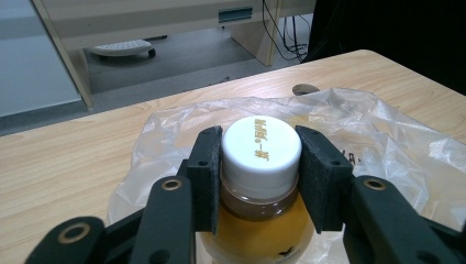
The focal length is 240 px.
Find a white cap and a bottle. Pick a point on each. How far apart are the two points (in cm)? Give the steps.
White cap: at (261, 142), depth: about 9.3 cm
Bottle: at (266, 227), depth: about 9.1 cm
Gap across the image: about 3.2 cm
Depth gap = 9.3 - 9.1 = 0.2 cm
Straight-line distance = sqrt(gap across the image^2 + depth gap^2) = sqrt(3.2^2 + 0.2^2) = 3.2 cm
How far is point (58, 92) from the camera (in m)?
1.192
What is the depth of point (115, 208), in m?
0.152
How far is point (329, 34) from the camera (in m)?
1.310
